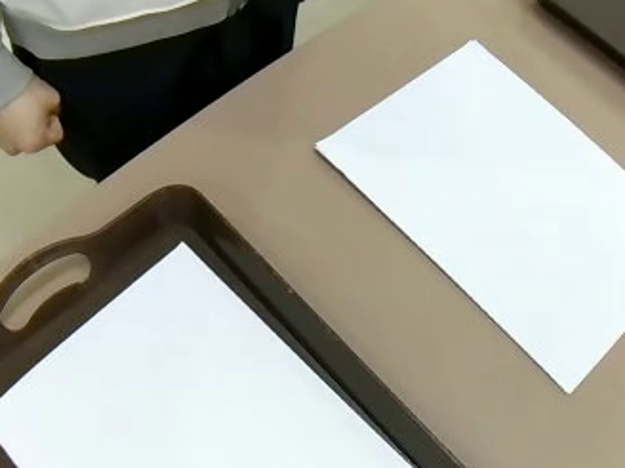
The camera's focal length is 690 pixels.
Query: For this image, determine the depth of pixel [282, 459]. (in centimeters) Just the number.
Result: 46.7
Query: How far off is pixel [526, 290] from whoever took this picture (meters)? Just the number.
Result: 0.542
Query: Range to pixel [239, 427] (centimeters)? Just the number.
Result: 47.7
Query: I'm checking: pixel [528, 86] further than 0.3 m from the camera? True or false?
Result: True
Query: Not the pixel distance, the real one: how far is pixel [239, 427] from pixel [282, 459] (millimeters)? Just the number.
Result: 39
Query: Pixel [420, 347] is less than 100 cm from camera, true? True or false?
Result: True
